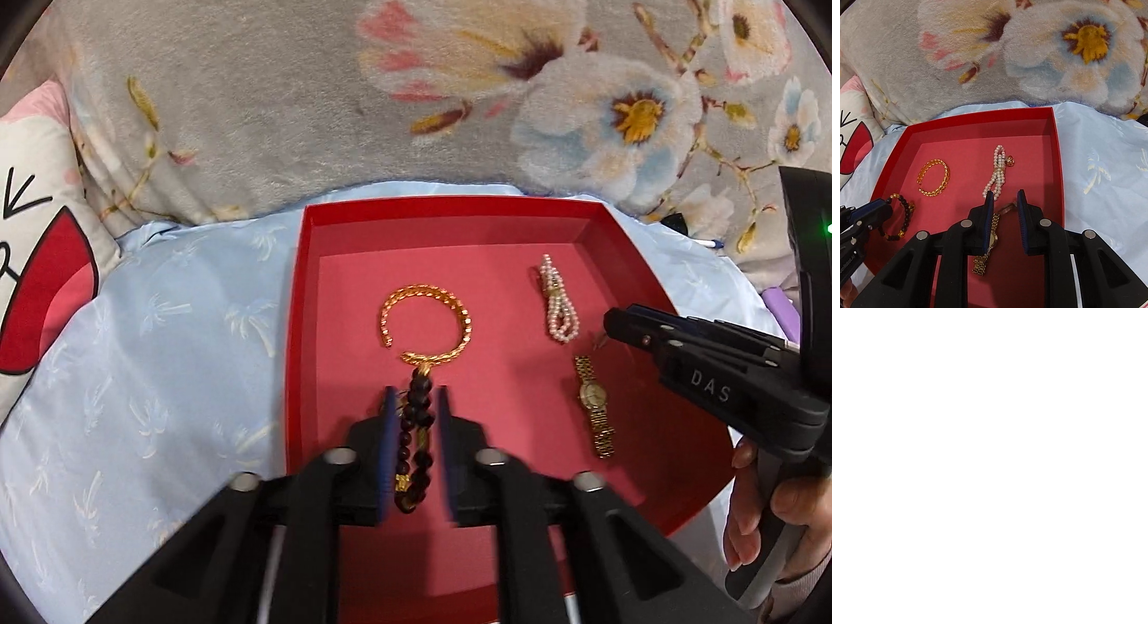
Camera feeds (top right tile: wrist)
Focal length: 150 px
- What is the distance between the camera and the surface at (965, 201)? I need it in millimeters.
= 170
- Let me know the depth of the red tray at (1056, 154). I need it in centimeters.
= 12.8
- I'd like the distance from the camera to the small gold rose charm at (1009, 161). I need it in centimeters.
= 18.0
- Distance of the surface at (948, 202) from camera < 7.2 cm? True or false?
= false
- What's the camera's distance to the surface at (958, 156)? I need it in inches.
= 8.5
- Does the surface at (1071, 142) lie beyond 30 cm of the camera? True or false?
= false
